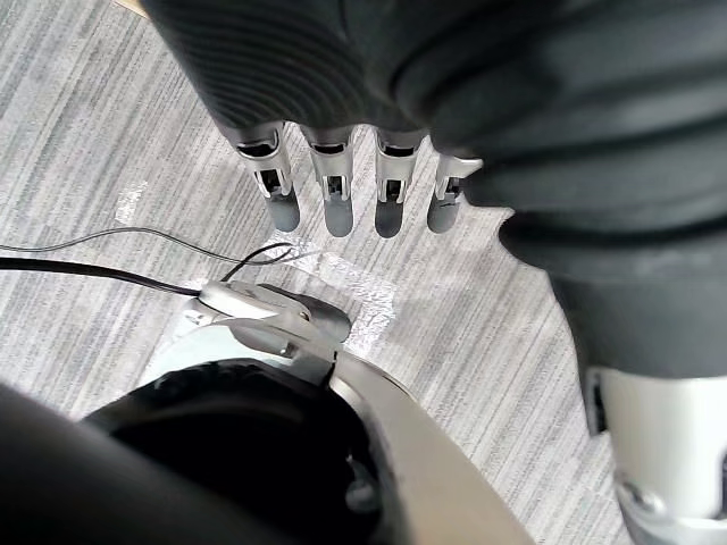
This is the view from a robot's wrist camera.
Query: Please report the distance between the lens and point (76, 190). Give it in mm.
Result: 545
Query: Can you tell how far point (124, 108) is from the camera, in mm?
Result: 530
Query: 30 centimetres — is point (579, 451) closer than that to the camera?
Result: No.
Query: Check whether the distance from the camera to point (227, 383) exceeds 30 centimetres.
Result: No.
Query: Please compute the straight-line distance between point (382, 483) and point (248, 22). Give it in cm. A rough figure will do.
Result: 9
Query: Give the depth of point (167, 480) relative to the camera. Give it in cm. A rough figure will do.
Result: 6
